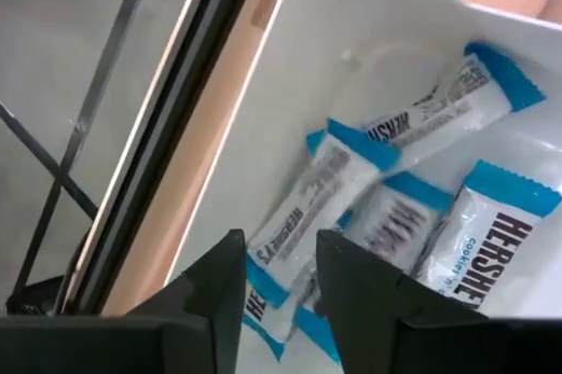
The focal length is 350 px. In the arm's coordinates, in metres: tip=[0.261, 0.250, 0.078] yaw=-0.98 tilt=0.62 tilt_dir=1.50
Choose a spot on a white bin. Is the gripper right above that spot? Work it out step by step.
White bin: pixel (360, 43)
Going straight down, the gripper lands at: (337, 225)
Offset right in the picture ~ 0.013 m
Offset up in the picture ~ 0.080 m
Picture right, in the arm's axes = (cos(yaw), sin(yaw)) = (cos(-0.98), sin(-0.98)) = (0.557, -0.830)
Picture up, in the arm's axes = (-sin(yaw), cos(yaw)) = (0.830, 0.557)
Move = offset right * picture right + offset up * picture up = 0.013 * (0.557, -0.830) + 0.080 * (0.830, 0.557) = (0.074, 0.034) m
Goal = tip + move = (0.261, 0.250) + (0.074, 0.034) = (0.335, 0.284) m
Length of the move = sqrt(0.074**2 + 0.034**2) = 0.081 m
Lined up (within 0.02 m)? 0.081 >= 0.02, so no
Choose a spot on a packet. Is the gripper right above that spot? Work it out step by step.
Packet: pixel (504, 202)
Going straight down, the gripper lands at: (337, 225)
Offset right in the picture ~ 0.064 m
Offset up in the picture ~ 0.013 m
Picture right, in the arm's axes = (cos(yaw), sin(yaw)) = (cos(-0.98), sin(-0.98)) = (0.557, -0.830)
Picture up, in the arm's axes = (-sin(yaw), cos(yaw)) = (0.830, 0.557)
Move = offset right * picture right + offset up * picture up = 0.064 * (0.557, -0.830) + 0.013 * (0.830, 0.557) = (0.046, -0.046) m
Goal = tip + move = (0.261, 0.250) + (0.046, -0.046) = (0.307, 0.204) m
Length of the move = sqrt(0.046**2 + (-0.046)**2) = 0.065 m
Lined up (within 0.02 m)? 0.065 >= 0.02, so no
